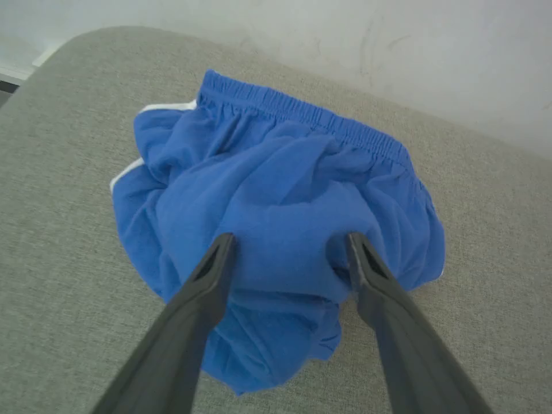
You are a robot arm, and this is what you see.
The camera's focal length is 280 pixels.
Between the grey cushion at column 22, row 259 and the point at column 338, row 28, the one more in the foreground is the grey cushion at column 22, row 259.
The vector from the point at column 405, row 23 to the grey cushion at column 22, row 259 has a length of 41.1 cm.
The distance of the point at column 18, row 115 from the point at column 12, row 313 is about 16.4 cm.
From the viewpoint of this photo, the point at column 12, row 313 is 18.1 cm away.
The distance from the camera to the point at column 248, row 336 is 12.7 cm.
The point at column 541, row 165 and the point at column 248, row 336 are 36.5 cm apart.
